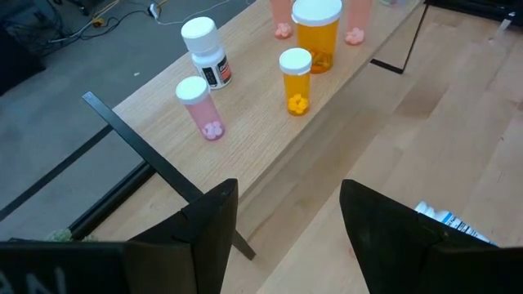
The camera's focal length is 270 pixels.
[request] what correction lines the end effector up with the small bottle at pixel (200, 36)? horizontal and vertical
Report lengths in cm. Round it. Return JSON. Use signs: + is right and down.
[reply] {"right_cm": -7, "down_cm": -7}
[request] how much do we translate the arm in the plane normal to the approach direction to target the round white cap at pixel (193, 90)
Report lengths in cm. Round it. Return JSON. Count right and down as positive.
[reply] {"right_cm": -7, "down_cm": -3}
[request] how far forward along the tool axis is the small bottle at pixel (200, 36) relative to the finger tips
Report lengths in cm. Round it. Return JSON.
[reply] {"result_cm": 17}
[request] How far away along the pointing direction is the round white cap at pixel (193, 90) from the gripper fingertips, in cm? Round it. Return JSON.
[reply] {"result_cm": 13}
